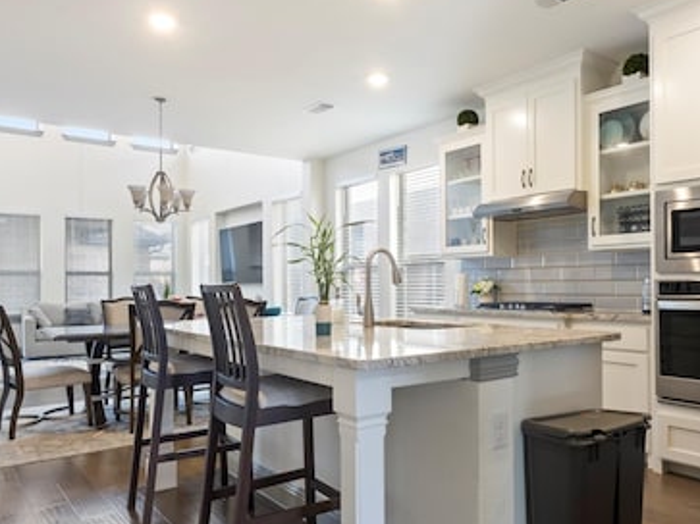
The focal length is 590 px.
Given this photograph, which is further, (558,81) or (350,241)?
(350,241)

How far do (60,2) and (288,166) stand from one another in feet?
16.1

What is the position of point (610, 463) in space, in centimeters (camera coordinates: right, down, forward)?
(85, 65, 186)

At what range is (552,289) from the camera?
4.48 m

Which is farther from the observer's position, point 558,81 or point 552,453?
point 558,81

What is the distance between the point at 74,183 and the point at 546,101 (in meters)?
8.37

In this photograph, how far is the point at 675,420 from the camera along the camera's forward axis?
10.1ft

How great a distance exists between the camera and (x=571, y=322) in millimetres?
3599

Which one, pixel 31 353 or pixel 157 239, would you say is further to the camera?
pixel 157 239

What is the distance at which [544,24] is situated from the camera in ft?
11.4

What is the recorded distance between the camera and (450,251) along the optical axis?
201 inches

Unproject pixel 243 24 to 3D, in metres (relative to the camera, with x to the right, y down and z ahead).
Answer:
(-0.62, -1.41, 3.57)

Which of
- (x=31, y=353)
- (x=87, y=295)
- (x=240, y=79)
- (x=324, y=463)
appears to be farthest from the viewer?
(x=87, y=295)

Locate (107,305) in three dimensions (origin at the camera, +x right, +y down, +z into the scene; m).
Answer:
(-1.97, 0.36, 5.04)

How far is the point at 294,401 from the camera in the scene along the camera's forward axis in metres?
2.03

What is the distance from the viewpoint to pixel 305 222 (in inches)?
305

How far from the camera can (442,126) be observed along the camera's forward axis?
5620 mm

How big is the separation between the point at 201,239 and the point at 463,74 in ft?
23.9

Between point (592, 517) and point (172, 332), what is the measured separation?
215 centimetres

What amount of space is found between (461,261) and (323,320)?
3027 millimetres

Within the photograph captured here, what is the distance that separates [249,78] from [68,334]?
8.09 feet

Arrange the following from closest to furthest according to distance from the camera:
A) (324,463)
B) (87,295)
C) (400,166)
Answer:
(324,463) → (400,166) → (87,295)

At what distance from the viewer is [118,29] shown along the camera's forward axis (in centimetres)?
367
